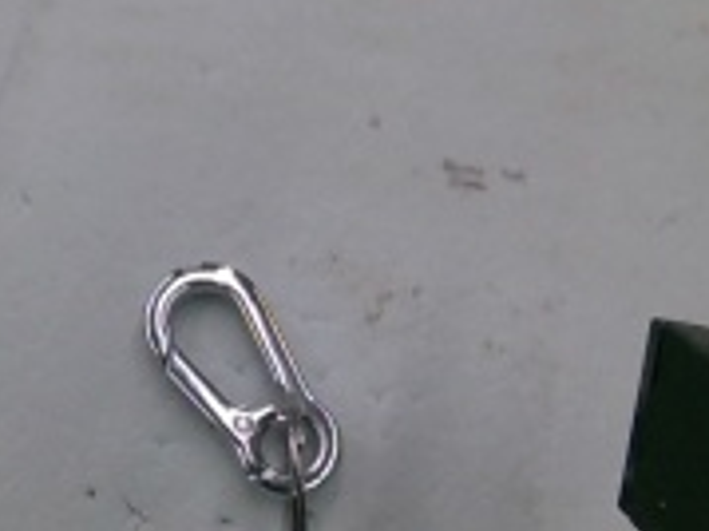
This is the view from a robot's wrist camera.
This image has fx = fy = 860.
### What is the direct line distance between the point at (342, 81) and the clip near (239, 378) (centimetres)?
6.8 centimetres

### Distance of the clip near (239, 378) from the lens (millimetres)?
159 millimetres

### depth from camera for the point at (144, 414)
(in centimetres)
15.4 centimetres

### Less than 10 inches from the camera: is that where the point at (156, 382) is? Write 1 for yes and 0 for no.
1

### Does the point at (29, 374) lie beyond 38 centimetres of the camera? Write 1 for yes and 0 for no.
0

